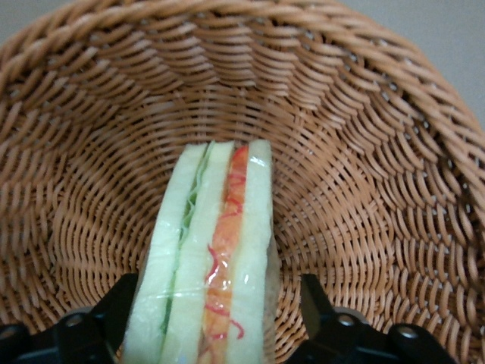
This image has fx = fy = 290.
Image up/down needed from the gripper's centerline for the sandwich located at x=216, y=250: up
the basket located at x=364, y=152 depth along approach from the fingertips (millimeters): 7
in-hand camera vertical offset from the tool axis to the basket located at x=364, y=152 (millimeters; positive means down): -71
